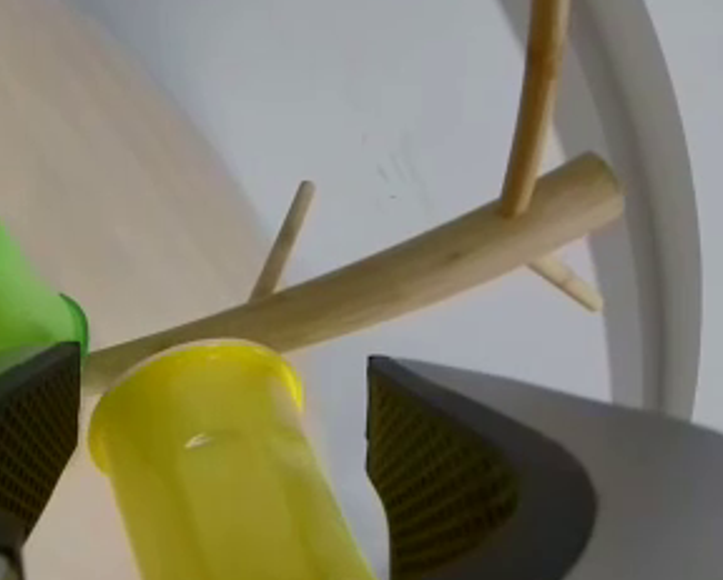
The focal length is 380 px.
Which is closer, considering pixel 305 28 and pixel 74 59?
pixel 74 59

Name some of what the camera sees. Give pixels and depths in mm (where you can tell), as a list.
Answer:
- wooden mug tree (425, 267): 116 mm
- yellow plastic cup (232, 546)

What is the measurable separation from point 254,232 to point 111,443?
616 mm

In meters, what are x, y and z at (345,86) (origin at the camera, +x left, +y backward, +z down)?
(0.012, -0.610, -0.348)

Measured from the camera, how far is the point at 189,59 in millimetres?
554

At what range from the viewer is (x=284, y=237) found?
0.156 metres

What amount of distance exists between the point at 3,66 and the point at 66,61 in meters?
0.107

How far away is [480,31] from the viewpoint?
1.882 feet

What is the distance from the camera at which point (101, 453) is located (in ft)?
0.366

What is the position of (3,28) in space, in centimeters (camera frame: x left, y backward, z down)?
(36.6, -21.2, -25.7)

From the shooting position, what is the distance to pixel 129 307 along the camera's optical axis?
1.110 feet

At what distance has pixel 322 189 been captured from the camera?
2.334 feet

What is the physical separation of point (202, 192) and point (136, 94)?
18.8 centimetres

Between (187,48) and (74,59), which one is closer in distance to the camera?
(74,59)

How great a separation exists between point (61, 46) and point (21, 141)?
0.185m

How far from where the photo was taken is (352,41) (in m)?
0.567

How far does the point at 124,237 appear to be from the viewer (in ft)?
1.157

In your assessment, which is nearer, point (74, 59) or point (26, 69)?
point (26, 69)
